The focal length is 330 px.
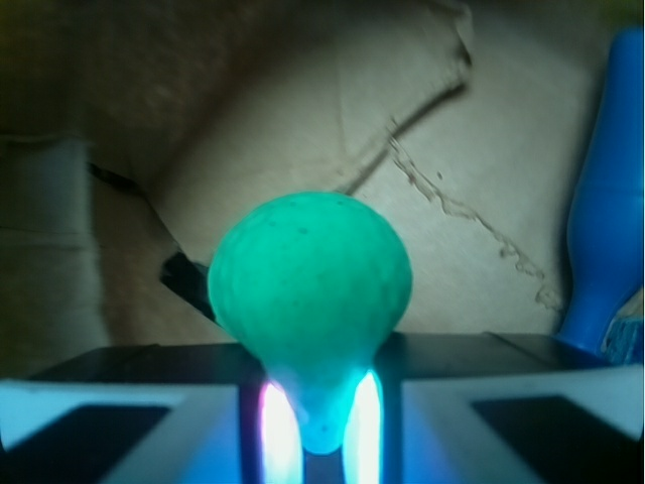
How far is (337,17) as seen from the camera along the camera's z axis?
14.4cm

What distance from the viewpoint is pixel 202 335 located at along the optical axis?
14.6cm

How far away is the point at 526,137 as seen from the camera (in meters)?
0.120

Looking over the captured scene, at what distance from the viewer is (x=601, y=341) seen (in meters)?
0.105

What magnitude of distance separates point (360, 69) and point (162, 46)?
0.087m

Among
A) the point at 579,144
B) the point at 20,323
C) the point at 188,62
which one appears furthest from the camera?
the point at 188,62

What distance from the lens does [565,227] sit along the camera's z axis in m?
0.115

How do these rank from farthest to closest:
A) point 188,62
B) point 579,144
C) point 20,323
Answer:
point 188,62 > point 579,144 > point 20,323

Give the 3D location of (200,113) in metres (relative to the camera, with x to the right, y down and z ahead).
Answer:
(-0.052, -0.066, 0.161)

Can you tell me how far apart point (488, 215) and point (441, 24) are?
80mm

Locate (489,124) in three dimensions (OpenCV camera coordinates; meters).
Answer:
(0.070, -0.047, 0.124)

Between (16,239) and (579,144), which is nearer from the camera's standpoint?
(16,239)

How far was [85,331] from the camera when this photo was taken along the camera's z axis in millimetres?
96

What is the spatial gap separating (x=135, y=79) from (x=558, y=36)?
0.173 meters

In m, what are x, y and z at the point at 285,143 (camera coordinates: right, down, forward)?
(-0.009, -0.046, 0.147)

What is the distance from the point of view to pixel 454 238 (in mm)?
126

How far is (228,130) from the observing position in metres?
0.156

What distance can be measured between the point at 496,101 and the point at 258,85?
10.2cm

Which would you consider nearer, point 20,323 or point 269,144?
point 20,323

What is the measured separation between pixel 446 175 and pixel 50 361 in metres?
0.143

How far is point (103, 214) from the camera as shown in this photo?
13.4cm

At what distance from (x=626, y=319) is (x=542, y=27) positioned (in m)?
0.112

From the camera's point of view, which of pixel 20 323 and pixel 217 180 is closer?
pixel 20 323
